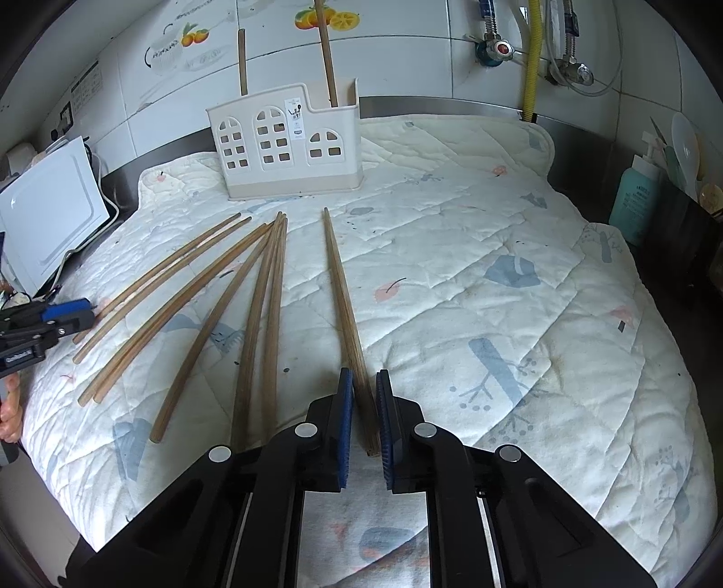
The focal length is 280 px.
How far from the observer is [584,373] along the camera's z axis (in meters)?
0.118

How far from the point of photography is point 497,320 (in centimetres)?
15.2

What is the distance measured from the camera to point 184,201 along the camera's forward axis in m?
0.388

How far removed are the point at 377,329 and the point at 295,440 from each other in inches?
3.76

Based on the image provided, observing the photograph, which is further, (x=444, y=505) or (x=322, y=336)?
(x=322, y=336)

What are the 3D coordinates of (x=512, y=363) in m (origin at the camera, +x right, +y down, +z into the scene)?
(0.081, 0.030, 0.131)

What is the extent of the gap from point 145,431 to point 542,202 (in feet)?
1.456

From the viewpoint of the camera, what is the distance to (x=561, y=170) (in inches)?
13.05

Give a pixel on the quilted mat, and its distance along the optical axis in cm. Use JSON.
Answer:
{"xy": [497, 235], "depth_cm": 22.1}

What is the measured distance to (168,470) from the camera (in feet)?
0.320

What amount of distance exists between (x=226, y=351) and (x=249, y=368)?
0.025 metres

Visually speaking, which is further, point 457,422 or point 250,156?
point 250,156

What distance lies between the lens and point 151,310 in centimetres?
18.8

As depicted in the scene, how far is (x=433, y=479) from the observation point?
5.6cm

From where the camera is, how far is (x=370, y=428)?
0.113m

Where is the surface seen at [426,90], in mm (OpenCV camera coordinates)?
(100, -330, 320)

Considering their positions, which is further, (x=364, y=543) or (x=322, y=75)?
(x=322, y=75)

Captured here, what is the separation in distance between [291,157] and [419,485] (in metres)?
0.338
